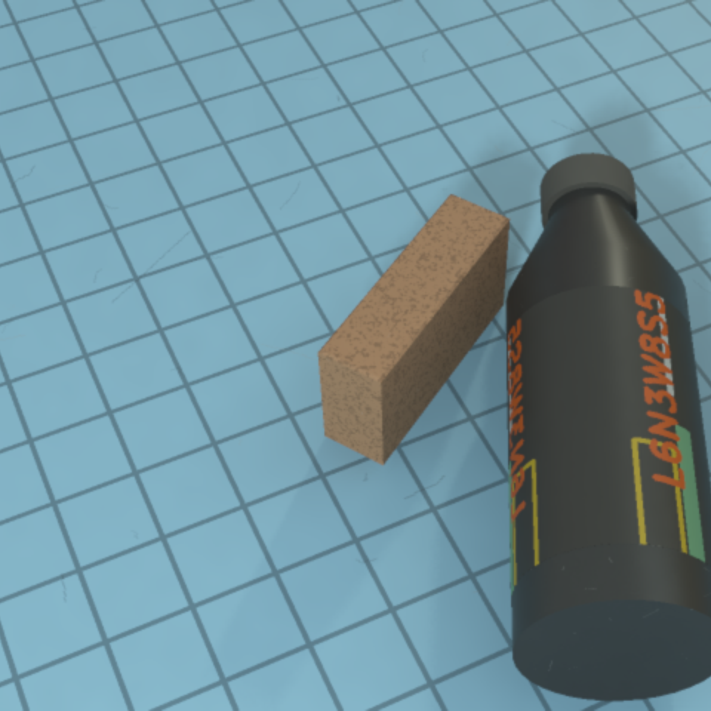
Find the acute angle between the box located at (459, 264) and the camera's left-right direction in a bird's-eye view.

About 57 deg.

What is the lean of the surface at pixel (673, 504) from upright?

About 63 deg.

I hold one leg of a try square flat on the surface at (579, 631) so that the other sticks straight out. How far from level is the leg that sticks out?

About 0 deg.

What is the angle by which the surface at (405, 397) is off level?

About 90 deg.

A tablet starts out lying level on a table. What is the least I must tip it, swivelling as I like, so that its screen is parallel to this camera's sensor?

About 39 deg.

